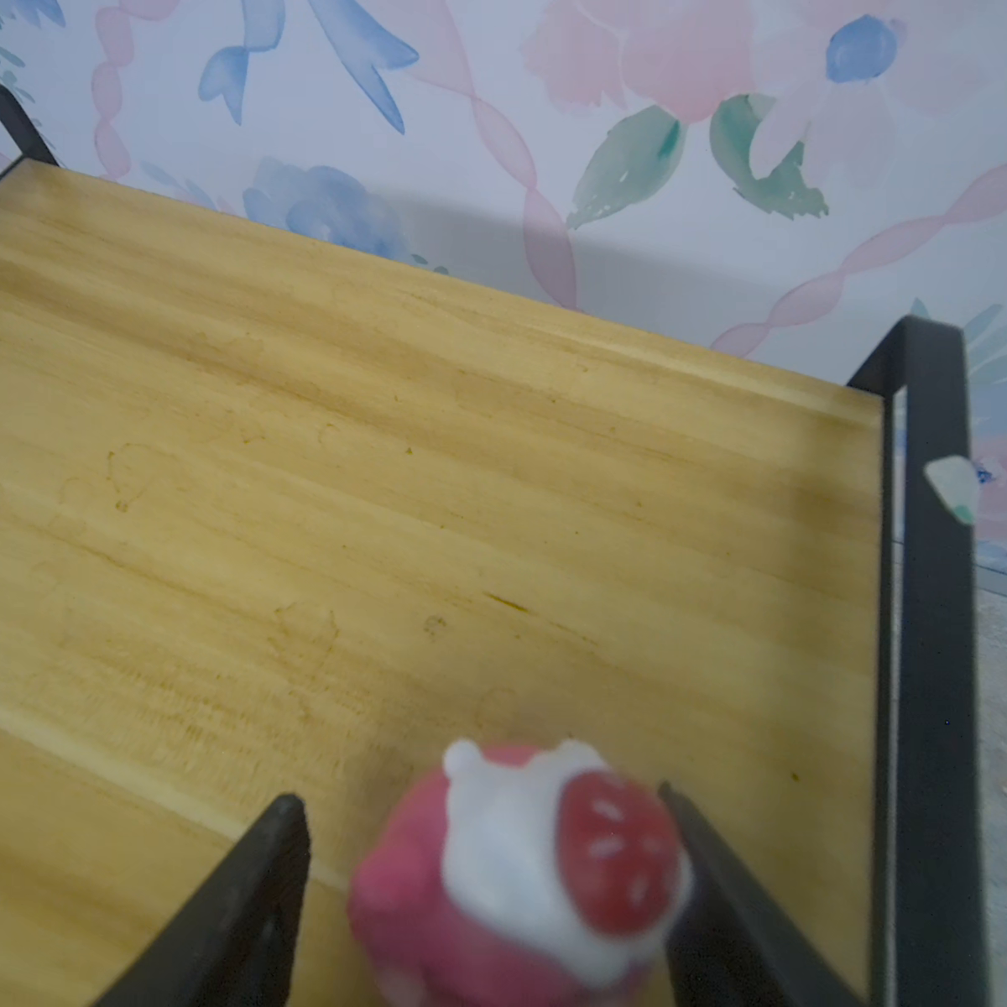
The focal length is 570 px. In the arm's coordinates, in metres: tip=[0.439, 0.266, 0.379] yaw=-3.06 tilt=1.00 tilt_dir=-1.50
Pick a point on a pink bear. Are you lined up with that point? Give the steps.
Pink bear: pixel (526, 879)
Going straight down, the gripper lands at: (471, 824)
Offset right in the image ≈ 0.006 m
Offset up in the image ≈ -0.007 m
Image right, in the arm's axes = (cos(yaw), sin(yaw)) = (cos(-3.06), sin(-3.06)) = (-0.997, -0.082)
Image up, in the arm's axes = (-sin(yaw), cos(yaw)) = (0.082, -0.997)
Move = offset right × image right + offset up × image up = 0.006 × (-0.997, -0.082) + (-0.007) × (0.082, -0.997) = (-0.007, 0.006) m
Goal = tip + move = (0.439, 0.266) + (-0.007, 0.006) = (0.432, 0.272) m
Length of the move = √((-0.007)² + 0.006²) = 0.009 m
Lined up (within 0.02 m)? 0.009 < 0.02, so yes
